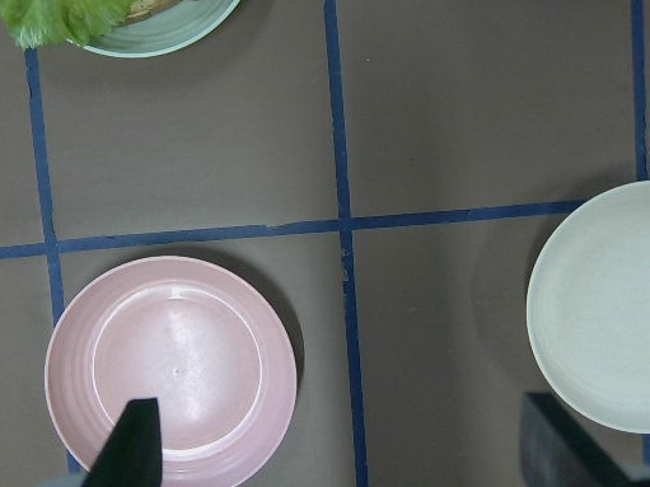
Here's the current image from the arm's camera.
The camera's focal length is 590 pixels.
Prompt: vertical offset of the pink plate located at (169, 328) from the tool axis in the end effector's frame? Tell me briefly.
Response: It's 9.0 centimetres down in the gripper's frame.

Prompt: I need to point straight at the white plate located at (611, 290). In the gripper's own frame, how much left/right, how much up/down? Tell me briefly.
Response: You'd move 24.7 centimetres to the right and 5.5 centimetres down.

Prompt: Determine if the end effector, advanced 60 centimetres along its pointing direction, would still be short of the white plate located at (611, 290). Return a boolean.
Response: false

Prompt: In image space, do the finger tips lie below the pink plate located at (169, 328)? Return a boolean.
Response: True.

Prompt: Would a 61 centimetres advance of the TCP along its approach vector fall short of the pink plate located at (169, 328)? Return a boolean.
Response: false

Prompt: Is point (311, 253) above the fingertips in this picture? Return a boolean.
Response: True.

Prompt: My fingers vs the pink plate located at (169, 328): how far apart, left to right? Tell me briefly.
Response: Should be 11.6 centimetres to the left.

